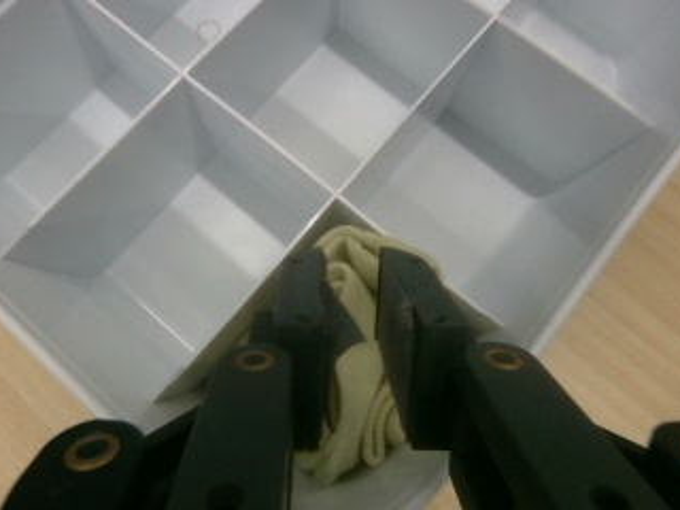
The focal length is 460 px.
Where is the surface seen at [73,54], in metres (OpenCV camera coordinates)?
(-0.105, -0.080, 0.175)

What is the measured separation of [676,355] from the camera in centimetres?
18.8

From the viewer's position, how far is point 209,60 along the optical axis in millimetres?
146

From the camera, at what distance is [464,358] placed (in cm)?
7.8

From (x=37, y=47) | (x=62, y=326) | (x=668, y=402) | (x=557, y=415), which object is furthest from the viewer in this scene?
(x=668, y=402)

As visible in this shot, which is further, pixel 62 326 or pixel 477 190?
pixel 477 190

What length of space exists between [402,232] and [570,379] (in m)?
0.086

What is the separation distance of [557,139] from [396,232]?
6.7 centimetres

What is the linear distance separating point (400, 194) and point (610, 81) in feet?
0.345

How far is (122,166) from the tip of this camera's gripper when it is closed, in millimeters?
86

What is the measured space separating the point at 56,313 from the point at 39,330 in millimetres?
19

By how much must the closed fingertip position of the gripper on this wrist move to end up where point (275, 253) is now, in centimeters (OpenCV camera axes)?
(-2.7, -0.7, 7.3)

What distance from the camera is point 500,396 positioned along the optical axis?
69 mm

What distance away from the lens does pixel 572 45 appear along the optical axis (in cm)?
21.1

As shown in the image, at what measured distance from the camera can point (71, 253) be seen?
0.504 ft

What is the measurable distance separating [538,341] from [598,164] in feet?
0.289

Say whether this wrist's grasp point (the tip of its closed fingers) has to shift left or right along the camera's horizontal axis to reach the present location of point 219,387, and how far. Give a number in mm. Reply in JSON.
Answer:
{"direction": "left", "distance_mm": 19}

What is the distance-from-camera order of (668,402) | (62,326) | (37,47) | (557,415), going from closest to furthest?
(557,415)
(62,326)
(37,47)
(668,402)

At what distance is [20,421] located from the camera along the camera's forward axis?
17.0 centimetres

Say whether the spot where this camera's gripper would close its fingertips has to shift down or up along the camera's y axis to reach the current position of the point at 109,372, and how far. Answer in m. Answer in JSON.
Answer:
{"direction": "down", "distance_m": 0.024}

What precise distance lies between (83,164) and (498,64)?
0.169 meters

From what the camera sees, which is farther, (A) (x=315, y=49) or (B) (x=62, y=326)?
(A) (x=315, y=49)

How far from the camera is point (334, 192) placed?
4.89 inches

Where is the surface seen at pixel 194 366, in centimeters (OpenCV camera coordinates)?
(-4.1, 3.2, 12.8)

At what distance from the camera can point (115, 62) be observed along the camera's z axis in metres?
0.190

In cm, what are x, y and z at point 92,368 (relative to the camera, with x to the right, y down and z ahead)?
(-6.1, 2.8, 10.9)

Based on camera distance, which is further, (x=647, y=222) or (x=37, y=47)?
(x=647, y=222)
